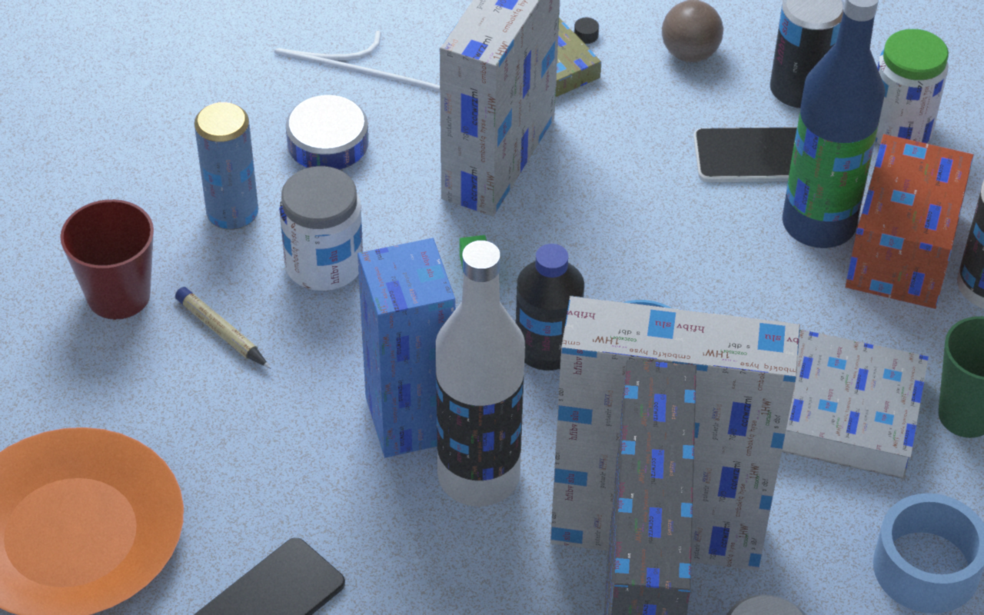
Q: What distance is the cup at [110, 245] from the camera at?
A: About 207 centimeters
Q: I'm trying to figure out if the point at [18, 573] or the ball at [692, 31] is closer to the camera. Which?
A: The point at [18, 573]
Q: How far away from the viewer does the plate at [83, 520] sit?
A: About 190 centimeters
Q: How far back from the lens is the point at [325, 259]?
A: About 204 centimeters
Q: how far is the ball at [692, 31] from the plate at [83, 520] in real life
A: About 83 centimeters
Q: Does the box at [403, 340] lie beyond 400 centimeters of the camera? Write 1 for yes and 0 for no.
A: 0
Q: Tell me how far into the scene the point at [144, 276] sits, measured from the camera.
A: About 202 centimeters
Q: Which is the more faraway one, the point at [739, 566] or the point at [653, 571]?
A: The point at [739, 566]
